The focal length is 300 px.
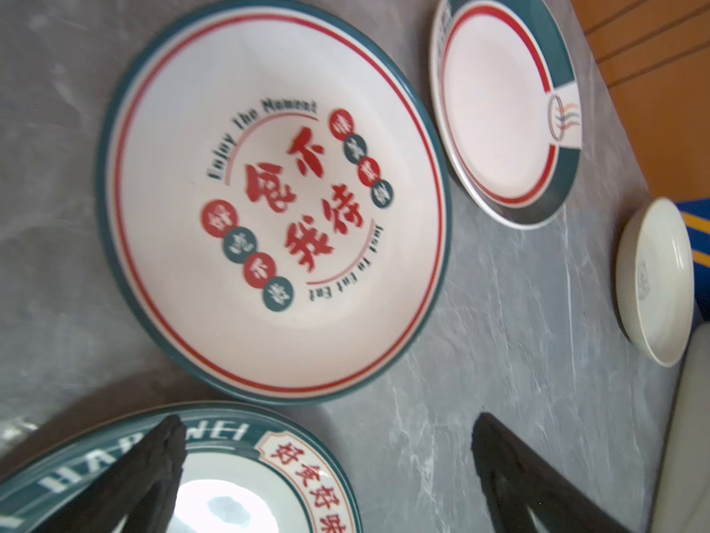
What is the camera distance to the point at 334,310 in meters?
0.186

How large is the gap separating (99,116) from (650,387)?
66.4cm

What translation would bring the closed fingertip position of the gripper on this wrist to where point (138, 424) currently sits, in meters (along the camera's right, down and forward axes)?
(-0.080, 0.011, 0.022)

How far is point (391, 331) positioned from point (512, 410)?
0.564 feet

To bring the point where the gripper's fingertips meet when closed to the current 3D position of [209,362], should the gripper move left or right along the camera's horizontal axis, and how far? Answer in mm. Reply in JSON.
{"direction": "left", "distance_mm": 59}

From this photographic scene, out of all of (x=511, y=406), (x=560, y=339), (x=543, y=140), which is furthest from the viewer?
(x=560, y=339)

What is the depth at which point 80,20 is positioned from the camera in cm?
12.3

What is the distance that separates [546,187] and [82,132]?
0.350m

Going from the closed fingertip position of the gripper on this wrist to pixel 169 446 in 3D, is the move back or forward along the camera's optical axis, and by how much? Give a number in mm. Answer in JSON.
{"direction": "back", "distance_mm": 17}

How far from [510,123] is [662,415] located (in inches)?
19.06

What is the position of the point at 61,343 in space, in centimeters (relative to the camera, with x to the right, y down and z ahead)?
(-12.8, 3.1, 12.0)

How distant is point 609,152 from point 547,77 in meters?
0.169

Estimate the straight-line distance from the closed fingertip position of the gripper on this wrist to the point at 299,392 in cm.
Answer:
6.7

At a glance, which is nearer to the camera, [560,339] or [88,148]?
[88,148]

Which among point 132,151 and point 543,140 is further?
point 543,140

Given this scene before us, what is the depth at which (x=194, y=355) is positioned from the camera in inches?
5.10

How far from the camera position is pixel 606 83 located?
16.26 inches

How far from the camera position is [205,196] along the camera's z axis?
0.147m

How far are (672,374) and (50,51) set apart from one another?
0.762 metres

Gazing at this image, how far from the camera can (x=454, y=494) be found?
0.247m

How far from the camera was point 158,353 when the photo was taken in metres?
0.140

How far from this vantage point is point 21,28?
0.113 meters

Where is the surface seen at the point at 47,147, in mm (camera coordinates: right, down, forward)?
(-134, -48, 117)

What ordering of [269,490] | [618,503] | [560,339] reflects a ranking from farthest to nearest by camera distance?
[618,503] → [560,339] → [269,490]

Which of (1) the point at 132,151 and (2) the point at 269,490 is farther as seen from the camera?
(2) the point at 269,490

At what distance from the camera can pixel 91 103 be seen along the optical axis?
12.5 centimetres

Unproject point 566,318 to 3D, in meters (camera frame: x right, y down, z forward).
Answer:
(0.223, 0.051, 0.341)
